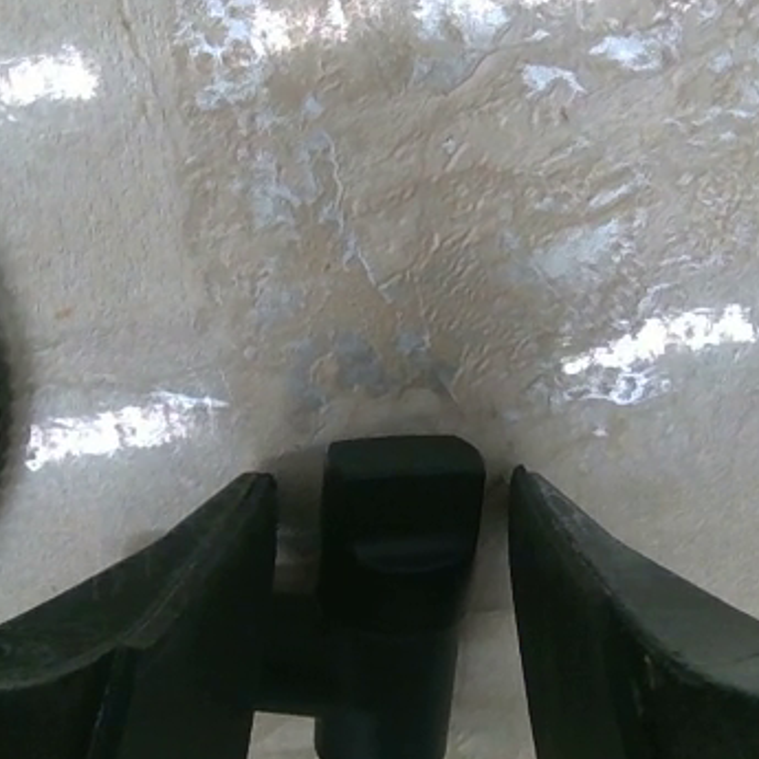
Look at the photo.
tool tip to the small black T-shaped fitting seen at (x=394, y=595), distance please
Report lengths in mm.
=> 20 mm, roughly.
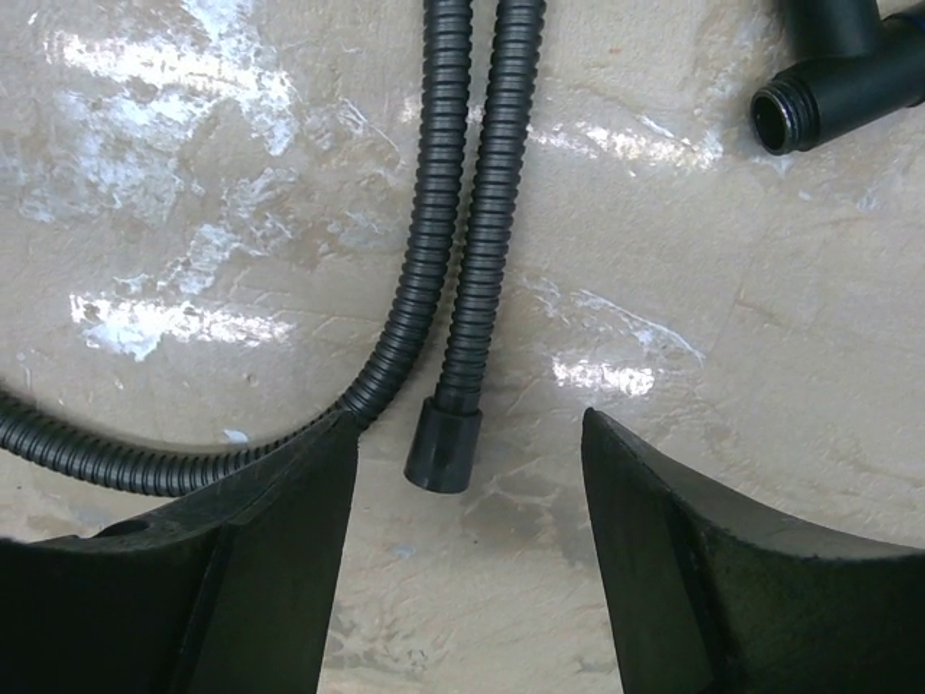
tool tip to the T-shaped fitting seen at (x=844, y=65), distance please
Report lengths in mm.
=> 137 mm, roughly.
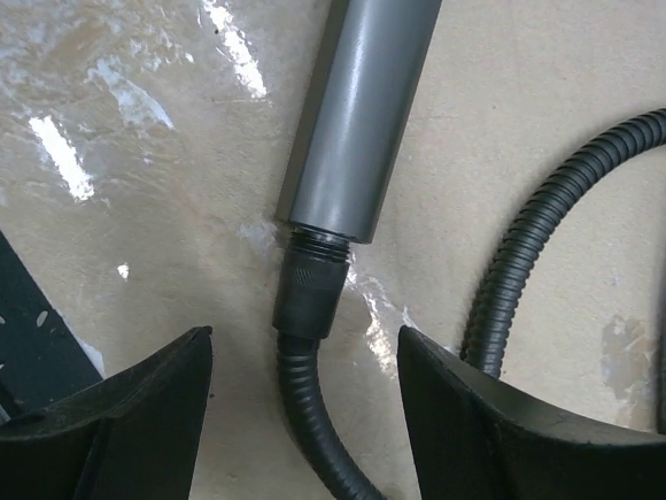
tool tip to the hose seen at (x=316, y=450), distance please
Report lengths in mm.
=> 44 mm, roughly.
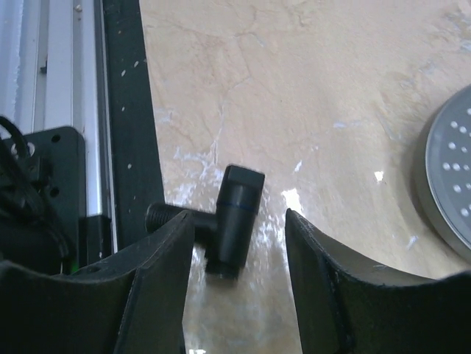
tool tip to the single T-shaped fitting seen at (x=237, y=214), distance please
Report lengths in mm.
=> 15 mm, roughly.
